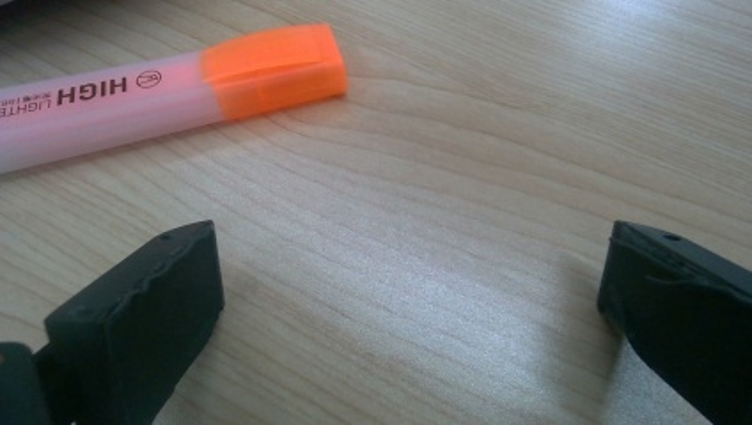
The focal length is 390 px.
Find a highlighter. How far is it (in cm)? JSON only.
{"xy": [78, 114], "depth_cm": 10.6}
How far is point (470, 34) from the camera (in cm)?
14.0
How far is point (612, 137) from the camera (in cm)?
11.9
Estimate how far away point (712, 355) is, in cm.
6.1
